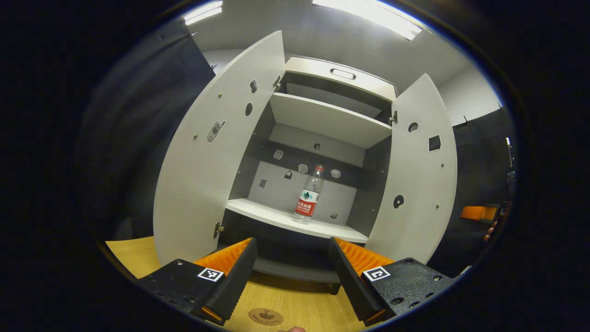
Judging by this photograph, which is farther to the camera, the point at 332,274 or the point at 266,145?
the point at 266,145

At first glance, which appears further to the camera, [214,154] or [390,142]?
[390,142]

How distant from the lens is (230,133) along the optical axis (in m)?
0.315

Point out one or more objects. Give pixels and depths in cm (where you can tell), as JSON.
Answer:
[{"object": "clear water bottle", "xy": [309, 194]}, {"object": "handle", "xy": [342, 74], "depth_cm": 46.8}, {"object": "wooden table", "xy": [295, 299]}]

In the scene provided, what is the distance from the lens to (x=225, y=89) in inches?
8.87

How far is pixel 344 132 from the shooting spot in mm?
606

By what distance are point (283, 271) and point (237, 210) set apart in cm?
29.3

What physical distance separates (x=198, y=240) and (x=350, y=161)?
71.0 cm

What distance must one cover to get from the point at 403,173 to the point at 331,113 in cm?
33.6

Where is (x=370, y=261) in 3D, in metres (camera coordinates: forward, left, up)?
(0.082, -0.060, -0.083)

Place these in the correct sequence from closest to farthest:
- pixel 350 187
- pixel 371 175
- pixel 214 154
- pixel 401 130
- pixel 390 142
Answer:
pixel 214 154
pixel 401 130
pixel 390 142
pixel 371 175
pixel 350 187

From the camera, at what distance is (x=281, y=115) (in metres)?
0.619

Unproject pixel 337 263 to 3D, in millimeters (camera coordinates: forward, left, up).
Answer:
(103, -39, -99)

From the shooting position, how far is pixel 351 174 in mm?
683

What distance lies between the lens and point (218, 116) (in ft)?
0.803

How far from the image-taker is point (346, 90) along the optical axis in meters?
0.503

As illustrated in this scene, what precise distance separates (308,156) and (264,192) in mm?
284

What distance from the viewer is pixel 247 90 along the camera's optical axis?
0.987ft
